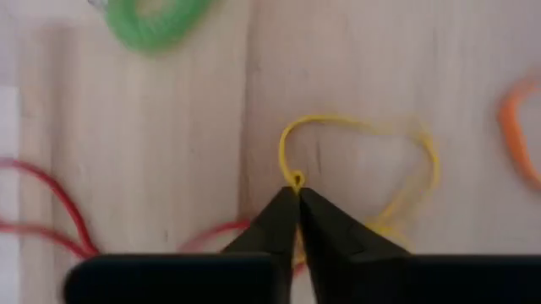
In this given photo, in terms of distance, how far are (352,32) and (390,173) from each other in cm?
5.6

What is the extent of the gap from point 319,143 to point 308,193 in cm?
2.1

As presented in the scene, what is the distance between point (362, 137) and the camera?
0.106m

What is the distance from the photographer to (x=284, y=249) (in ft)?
0.202

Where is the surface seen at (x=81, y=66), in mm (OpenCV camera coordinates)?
(-75, -35, 106)

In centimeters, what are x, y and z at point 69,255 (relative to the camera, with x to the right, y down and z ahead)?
(-8.4, 4.2, 11.2)

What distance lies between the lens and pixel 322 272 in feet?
0.245

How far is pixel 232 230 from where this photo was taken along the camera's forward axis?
0.360 feet

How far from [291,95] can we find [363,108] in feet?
0.092

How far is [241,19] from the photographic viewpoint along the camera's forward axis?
0.340 ft

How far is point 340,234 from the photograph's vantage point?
0.221 ft

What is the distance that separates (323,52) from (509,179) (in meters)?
0.087

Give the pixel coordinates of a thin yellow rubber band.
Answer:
[397,143]

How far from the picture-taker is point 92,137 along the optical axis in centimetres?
10.8

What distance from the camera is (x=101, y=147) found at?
109 millimetres
